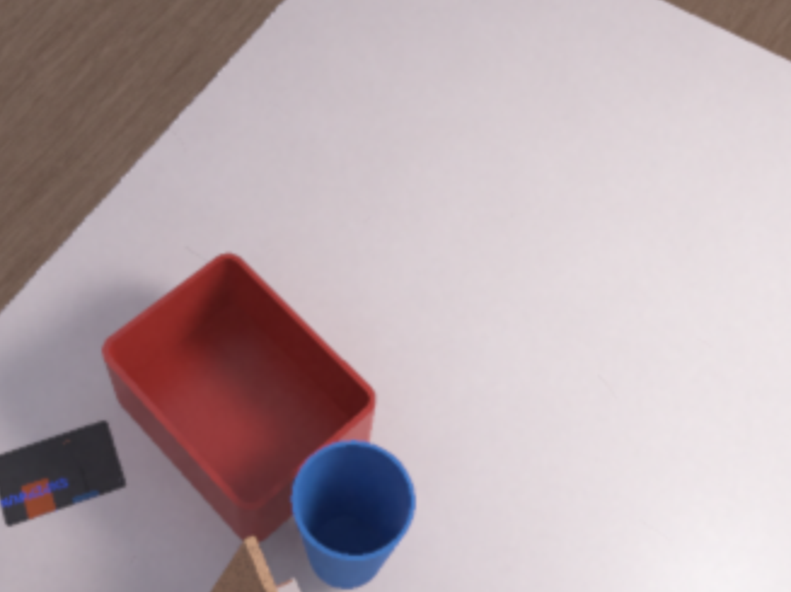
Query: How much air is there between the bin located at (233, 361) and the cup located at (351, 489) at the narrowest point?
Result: 10 millimetres
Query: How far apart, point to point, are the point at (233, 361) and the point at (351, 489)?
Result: 148 millimetres
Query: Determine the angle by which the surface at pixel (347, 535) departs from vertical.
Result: 90°
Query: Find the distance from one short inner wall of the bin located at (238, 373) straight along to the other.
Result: 151 millimetres
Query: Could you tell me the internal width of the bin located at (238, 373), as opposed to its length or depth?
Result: 111 millimetres
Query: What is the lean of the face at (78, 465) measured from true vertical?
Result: 90°
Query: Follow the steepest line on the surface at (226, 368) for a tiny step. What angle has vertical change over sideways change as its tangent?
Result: 0°
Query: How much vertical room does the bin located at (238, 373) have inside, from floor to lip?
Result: 71 millimetres
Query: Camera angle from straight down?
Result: 28°
